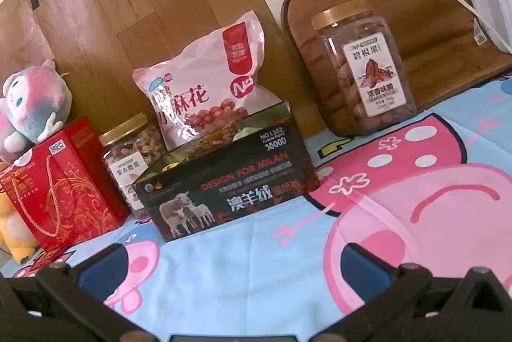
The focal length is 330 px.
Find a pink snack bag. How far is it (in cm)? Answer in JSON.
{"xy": [206, 88], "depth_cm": 49.3}
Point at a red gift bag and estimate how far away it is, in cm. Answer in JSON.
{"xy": [60, 189], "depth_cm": 51.6}
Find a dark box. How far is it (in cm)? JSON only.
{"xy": [213, 181], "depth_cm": 35.6}
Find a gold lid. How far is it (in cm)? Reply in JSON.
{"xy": [354, 7], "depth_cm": 35.7}
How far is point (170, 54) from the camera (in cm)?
55.0
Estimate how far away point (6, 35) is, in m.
0.547
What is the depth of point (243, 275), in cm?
26.8
